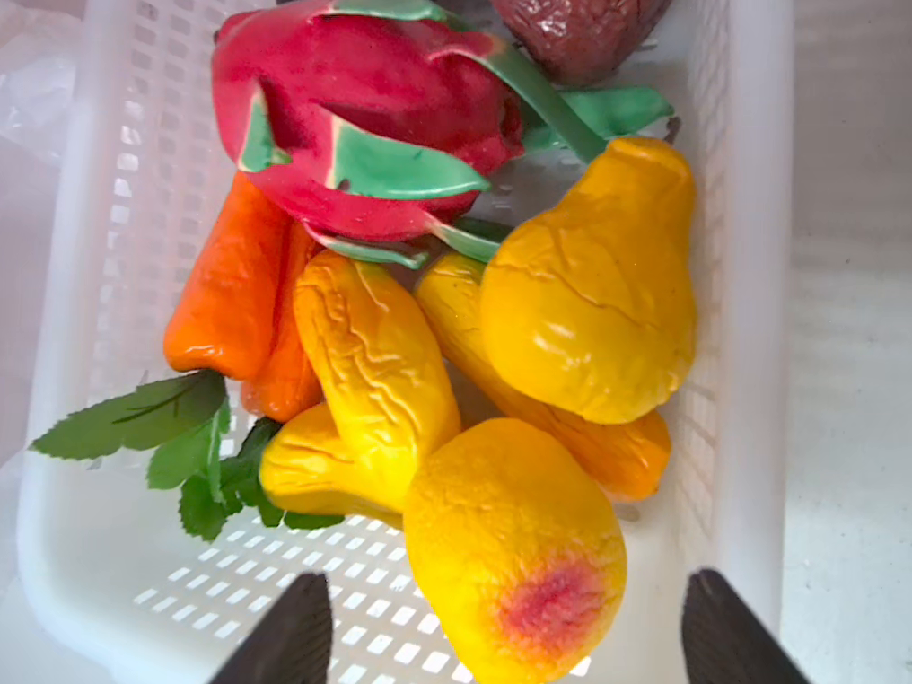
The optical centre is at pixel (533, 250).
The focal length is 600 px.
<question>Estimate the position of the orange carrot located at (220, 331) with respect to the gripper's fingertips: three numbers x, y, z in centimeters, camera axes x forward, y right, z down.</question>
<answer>[15.0, -11.5, -2.3]</answer>
